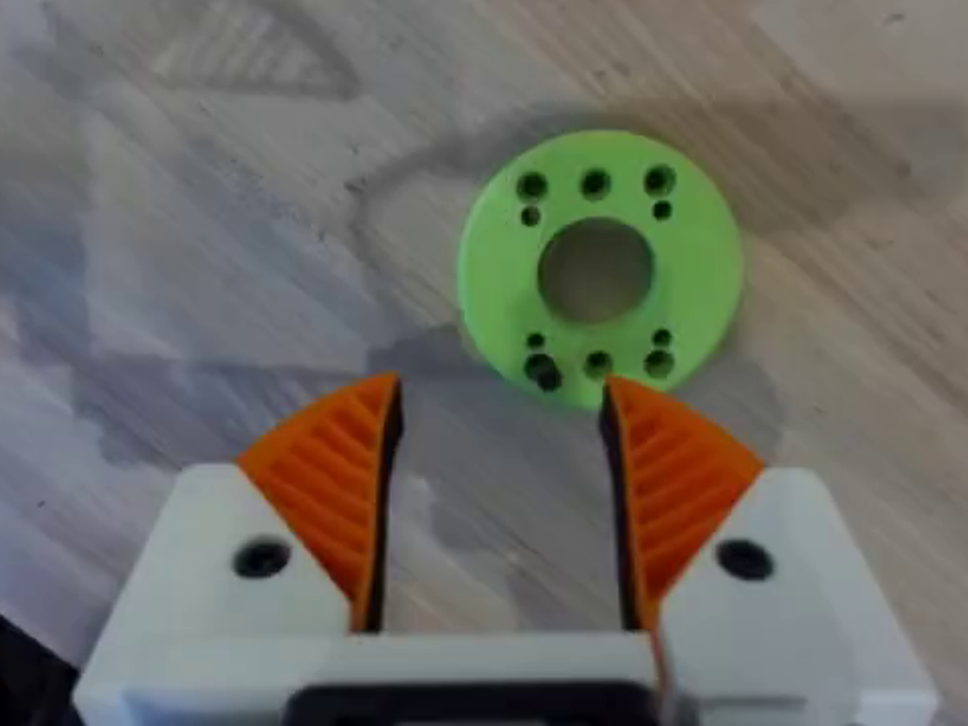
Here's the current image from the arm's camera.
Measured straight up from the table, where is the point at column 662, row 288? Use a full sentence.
The point at column 662, row 288 is 0.019 m above the table.
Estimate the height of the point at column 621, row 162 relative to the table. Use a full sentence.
Measured up from the table, the point at column 621, row 162 is at 0.020 m.
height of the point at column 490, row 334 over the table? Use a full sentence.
Relative to the table, the height of the point at column 490, row 334 is 0.020 m.
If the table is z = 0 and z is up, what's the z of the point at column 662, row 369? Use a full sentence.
Relative to the table, the height of the point at column 662, row 369 is 0.016 m.
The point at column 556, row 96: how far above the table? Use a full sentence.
The point at column 556, row 96 is 0.000 m above the table.
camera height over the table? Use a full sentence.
The camera is 0.252 m above the table.
